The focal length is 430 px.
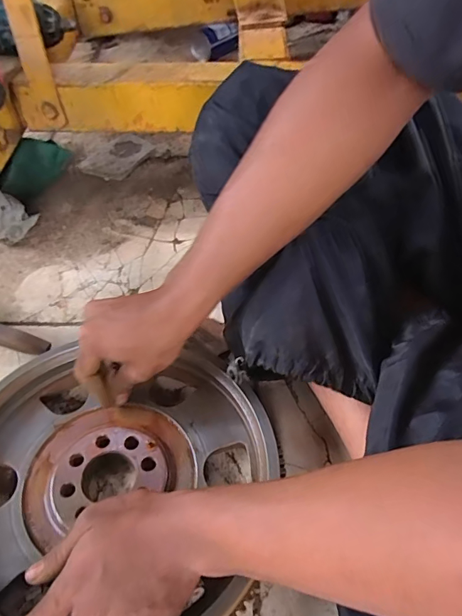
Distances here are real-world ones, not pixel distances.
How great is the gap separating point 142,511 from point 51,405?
227 millimetres

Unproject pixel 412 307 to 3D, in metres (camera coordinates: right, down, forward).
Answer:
(0.168, 0.001, 0.413)

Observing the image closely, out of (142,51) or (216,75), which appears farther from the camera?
(142,51)

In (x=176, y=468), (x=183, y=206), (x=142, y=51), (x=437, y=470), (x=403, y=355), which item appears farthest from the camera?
(x=142, y=51)

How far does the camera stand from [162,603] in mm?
277

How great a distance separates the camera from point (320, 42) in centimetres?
116.2

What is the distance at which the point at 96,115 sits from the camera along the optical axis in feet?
2.233

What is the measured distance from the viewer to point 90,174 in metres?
0.796

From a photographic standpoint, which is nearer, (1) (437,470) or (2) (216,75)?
(1) (437,470)

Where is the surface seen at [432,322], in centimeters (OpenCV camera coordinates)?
(17.5, 1.4, 38.6)

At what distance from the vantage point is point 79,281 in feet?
2.024

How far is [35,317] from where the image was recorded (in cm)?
57.3

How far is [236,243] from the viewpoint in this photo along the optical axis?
1.195 ft

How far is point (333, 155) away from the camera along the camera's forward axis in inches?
13.62

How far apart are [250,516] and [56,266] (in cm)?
50.9

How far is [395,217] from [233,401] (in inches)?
8.89

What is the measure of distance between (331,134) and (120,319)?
0.227 meters

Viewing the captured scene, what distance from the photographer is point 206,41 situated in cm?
107.9

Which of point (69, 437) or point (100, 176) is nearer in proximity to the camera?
point (69, 437)

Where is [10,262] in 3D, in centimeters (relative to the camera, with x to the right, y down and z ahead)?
(-32.9, -6.5, 64.6)

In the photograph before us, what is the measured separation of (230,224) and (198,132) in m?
0.152

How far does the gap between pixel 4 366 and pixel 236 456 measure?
0.302 m

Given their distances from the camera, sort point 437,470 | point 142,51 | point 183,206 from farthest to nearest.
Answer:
1. point 142,51
2. point 183,206
3. point 437,470
